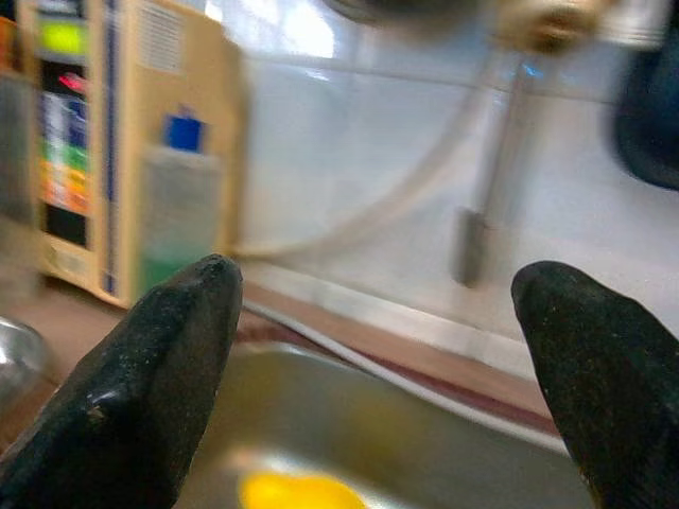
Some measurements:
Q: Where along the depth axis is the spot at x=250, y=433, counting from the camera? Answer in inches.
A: About 16.6 inches.
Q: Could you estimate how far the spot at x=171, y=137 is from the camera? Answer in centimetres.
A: About 34.0 centimetres.
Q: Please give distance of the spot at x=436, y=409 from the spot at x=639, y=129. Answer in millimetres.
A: About 286 millimetres.
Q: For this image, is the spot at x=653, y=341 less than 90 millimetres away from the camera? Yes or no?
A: Yes.
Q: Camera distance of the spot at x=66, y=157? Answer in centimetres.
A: About 37.4 centimetres.
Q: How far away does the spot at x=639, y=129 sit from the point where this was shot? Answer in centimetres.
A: About 33.9 centimetres.
